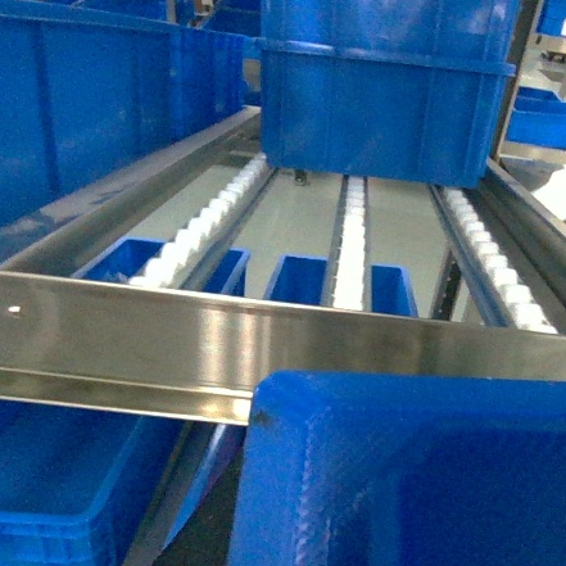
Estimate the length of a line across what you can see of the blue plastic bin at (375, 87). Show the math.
Physical span: about 31.5 cm
Endpoints: (263, 87), (502, 87)
Apparent span = 502 - 263 = 239 px
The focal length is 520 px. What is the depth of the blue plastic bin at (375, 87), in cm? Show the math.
Distance = focal length * physical span / apparent span = 520 * 31.5 / 239 = 68.5 cm
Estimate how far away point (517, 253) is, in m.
0.61
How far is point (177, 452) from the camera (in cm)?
91.5
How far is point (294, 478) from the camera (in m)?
0.07
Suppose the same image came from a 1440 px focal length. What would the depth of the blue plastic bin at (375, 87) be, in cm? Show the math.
Distance = focal length * physical span / apparent span = 1440 * 31.5 / 239 = 189.8 cm
